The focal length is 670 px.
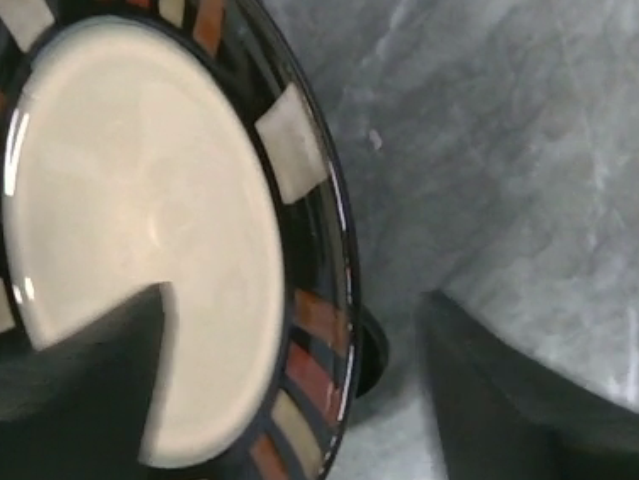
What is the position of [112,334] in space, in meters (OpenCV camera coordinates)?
(-0.034, 0.016, 0.111)

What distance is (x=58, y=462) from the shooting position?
8.5 centimetres

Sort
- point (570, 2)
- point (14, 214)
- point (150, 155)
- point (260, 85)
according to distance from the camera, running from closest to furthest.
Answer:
point (260, 85) → point (570, 2) → point (150, 155) → point (14, 214)

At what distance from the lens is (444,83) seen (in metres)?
0.223

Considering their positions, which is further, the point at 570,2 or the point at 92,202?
the point at 92,202

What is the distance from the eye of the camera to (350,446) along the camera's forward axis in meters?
0.257

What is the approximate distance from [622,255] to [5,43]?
0.763ft

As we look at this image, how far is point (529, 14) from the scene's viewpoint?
205 mm

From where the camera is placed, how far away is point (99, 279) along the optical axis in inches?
10.16

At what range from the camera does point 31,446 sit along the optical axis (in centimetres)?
7.7

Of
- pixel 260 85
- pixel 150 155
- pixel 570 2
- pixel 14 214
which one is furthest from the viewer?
pixel 14 214

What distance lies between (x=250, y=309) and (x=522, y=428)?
13.8 cm

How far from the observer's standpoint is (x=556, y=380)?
0.091m

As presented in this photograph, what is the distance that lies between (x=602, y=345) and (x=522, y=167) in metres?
0.060

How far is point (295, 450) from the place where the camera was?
0.190 metres

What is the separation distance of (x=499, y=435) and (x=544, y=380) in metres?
0.016

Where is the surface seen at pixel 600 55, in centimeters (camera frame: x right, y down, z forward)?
(8.3, -5.5, 19.6)

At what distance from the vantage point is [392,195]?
0.778 ft

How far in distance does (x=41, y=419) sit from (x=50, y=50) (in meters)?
0.199

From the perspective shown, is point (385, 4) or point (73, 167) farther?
point (73, 167)

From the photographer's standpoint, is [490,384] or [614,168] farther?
[614,168]

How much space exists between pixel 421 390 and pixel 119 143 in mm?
138

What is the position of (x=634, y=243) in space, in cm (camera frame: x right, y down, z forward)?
(9.3, 0.1, 19.6)
